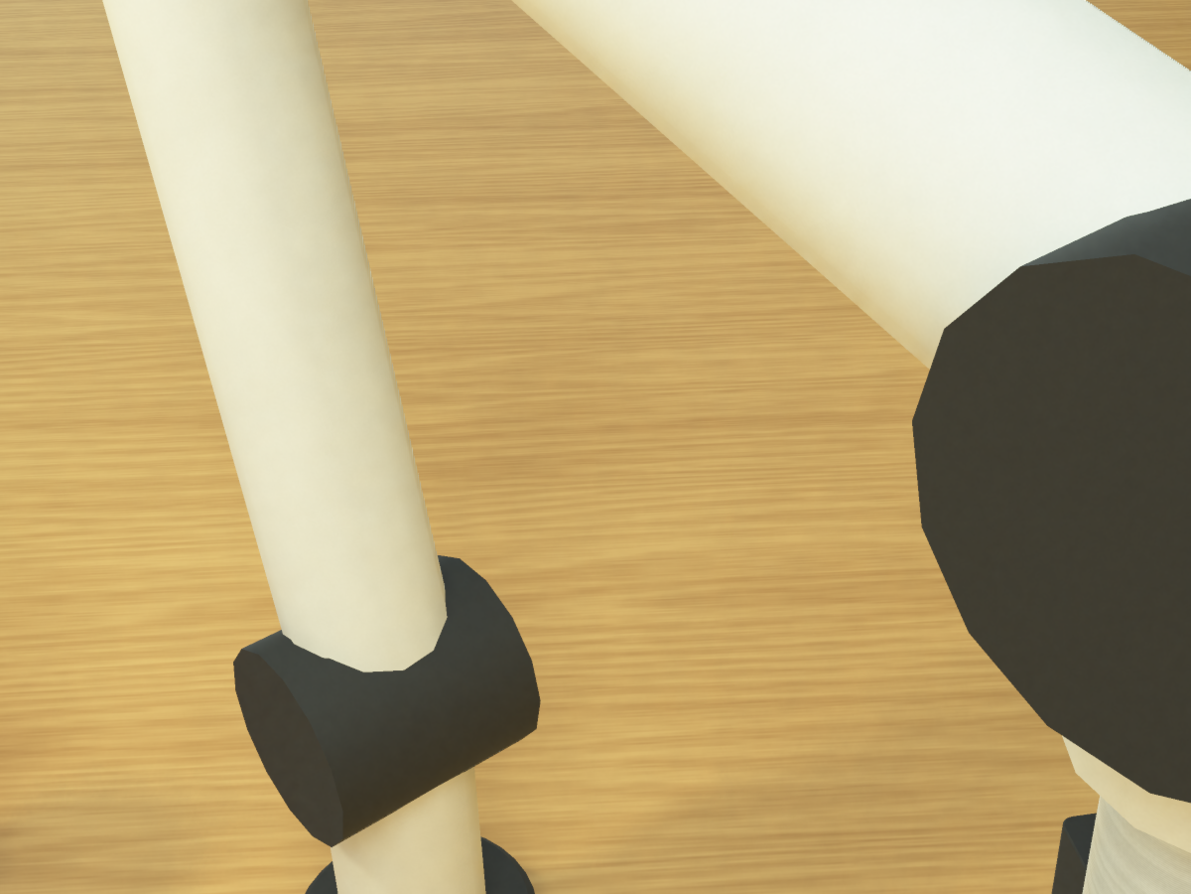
(1) In terms of distance from the camera, does the spot at pixel 186,36 exceed the spot at pixel 245,536? Write 1 for yes and 0 for no.
Solution: 0
(2) Are the camera and the spot at pixel 56,459 separated by more than 0.6 meters? Write 1 for yes and 0 for no.
Solution: 1
(3) From this vantage point, how far off is the spot at pixel 813,488?
Solution: 1.100 meters
(4) Q: distance between the spot at pixel 186,36 and the spot at pixel 265,731?
Solution: 0.296 meters
